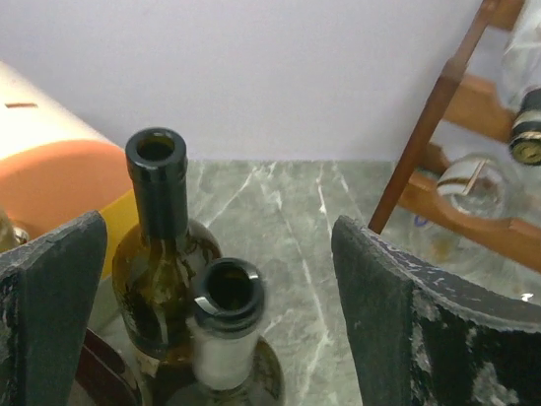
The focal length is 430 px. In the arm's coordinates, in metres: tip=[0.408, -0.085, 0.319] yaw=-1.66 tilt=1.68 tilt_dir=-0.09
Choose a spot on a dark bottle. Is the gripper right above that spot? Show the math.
Dark bottle: pixel (237, 371)
Spot straight below the gripper: (215, 256)
Offset right in the picture ≈ 0.012 m
Offset up in the picture ≈ -0.024 m
Picture right, in the arm's axes = (cos(yaw), sin(yaw)) = (cos(-1.66), sin(-1.66)) = (-0.089, -0.996)
Picture up, in the arm's axes = (-sin(yaw), cos(yaw)) = (0.996, -0.089)
Move = offset right × picture right + offset up × picture up = 0.012 × (-0.089, -0.996) + (-0.024) × (0.996, -0.089) = (-0.025, -0.010) m
Goal = tip + move = (0.408, -0.085) + (-0.025, -0.010) = (0.383, -0.095) m
Distance to move = √((-0.025)² + (-0.010)²) = 0.027 m
Lined up (within 0.02 m)? 0.027 ≥ 0.02, so no
